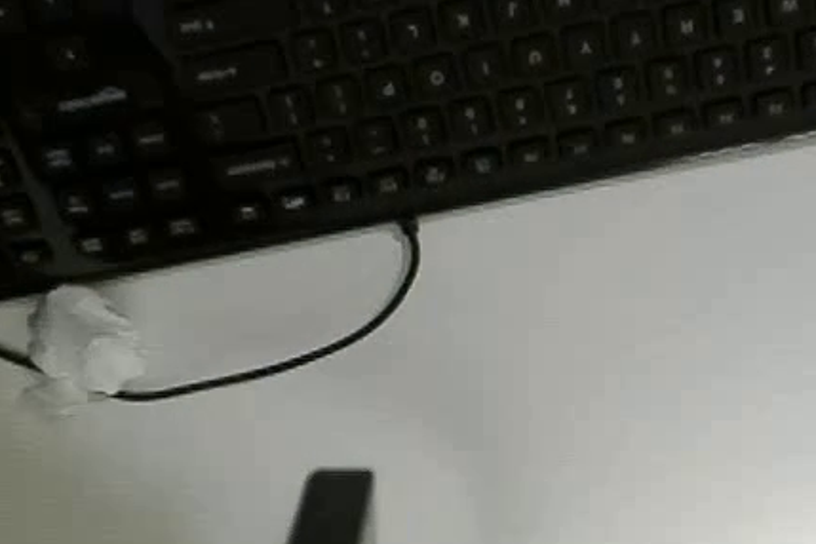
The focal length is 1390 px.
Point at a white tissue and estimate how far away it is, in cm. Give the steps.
Pixel: (82, 339)
Opposite edges: (52, 292), (96, 397)
Span in the image = sqrt((96 - 52)**2 + (397 - 292)**2) = 114 px
Real span ~ 4.6 cm
Distance from the camera = focal length * real span / span in the image = 1390 * 4.6 / 114 = 56.1 cm
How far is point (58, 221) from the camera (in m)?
0.553
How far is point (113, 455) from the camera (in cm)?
64.6
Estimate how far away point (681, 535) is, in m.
0.677
